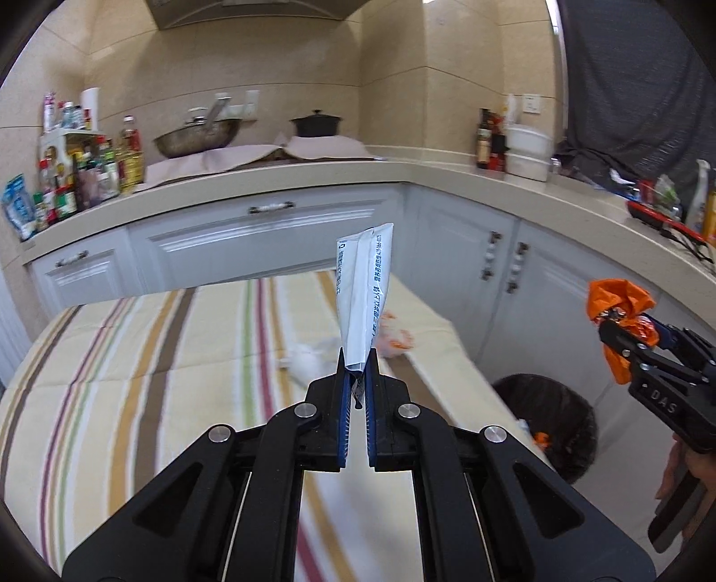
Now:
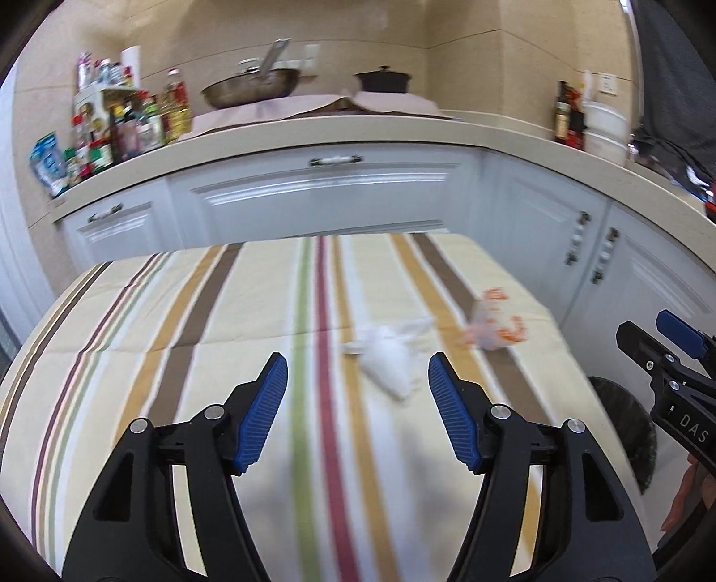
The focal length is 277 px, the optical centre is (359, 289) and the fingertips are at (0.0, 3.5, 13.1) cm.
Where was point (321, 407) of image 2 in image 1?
[265, 408]
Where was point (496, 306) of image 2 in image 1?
[385, 324]
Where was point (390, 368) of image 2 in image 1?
[309, 375]
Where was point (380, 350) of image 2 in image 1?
[300, 362]
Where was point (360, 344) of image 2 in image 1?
[288, 359]
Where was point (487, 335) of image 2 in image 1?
[384, 346]
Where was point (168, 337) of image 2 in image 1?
[146, 367]
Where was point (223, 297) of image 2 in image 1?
[187, 333]
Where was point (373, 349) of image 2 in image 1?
[296, 362]
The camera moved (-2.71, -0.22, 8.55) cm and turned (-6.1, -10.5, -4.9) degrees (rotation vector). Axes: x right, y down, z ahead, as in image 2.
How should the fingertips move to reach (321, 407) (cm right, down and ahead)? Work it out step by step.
Match in image 1: (265, 408)
Lens distortion: too large to triangulate
Depth ≈ 18.2 cm
Right of the camera ≈ -2.6 cm
Down from the camera ≈ 8.4 cm
From the fingertips = (right, down, depth) - fingertips = (-2.6, 8.4, 18.2) - (0.0, 3.5, 13.1) = (-2.6, 4.9, 5.1) cm
Between the fingers? no
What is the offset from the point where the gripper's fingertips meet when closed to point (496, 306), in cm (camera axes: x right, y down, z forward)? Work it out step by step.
Match in image 1: (385, 324)
Lens distortion: too large to triangulate
Depth ≈ 19.6 cm
Right of the camera ≈ 10.6 cm
Down from the camera ≈ 1.3 cm
From the fingertips = (right, down, depth) - fingertips = (10.6, 1.3, 19.6) - (0.0, 3.5, 13.1) = (10.6, -2.2, 6.5) cm
Between the fingers? no
